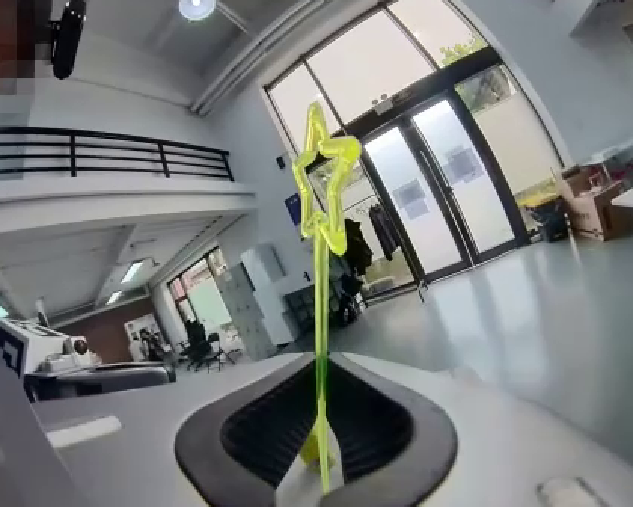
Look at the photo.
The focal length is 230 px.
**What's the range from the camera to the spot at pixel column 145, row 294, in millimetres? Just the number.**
6037

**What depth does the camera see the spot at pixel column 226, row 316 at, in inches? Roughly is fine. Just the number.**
204

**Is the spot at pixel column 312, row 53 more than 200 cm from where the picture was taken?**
Yes

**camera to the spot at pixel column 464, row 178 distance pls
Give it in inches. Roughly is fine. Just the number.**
103

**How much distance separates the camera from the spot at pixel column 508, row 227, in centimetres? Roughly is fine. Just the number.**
246

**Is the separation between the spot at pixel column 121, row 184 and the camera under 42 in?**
No

